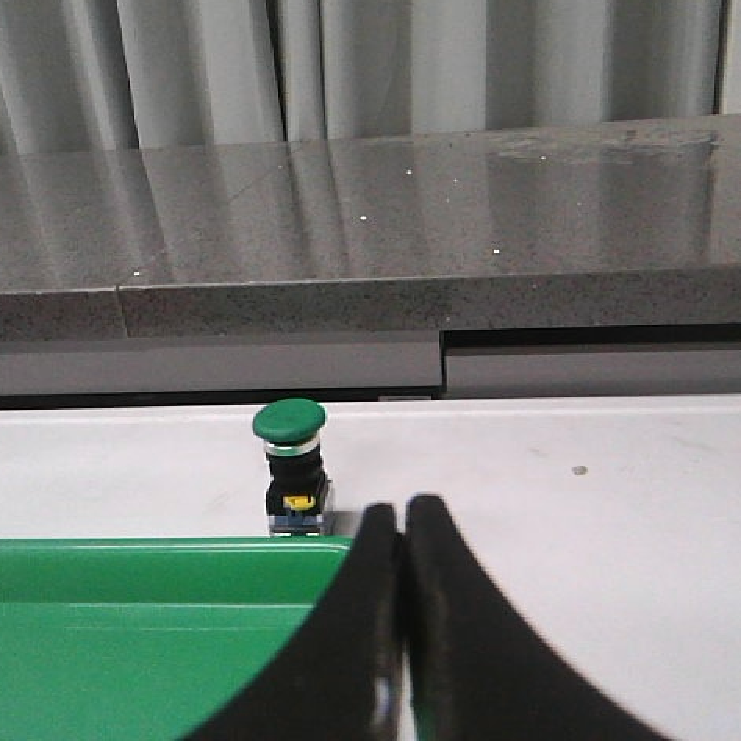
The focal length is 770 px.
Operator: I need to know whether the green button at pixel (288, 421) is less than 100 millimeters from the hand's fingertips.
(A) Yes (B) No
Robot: (B) No
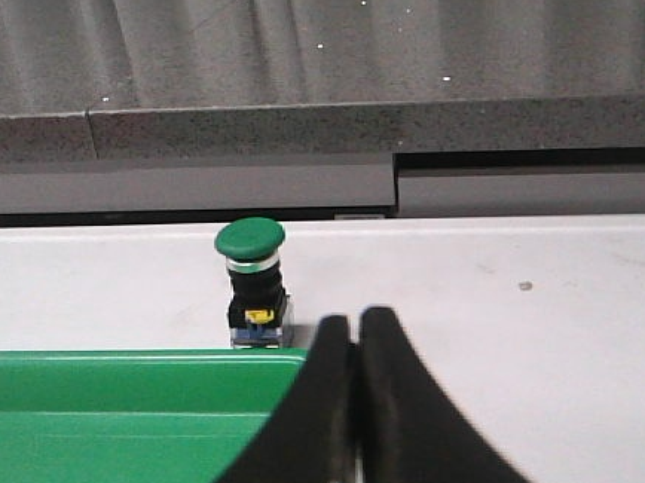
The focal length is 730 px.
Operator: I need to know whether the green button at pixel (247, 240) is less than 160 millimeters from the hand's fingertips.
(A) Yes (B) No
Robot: (B) No
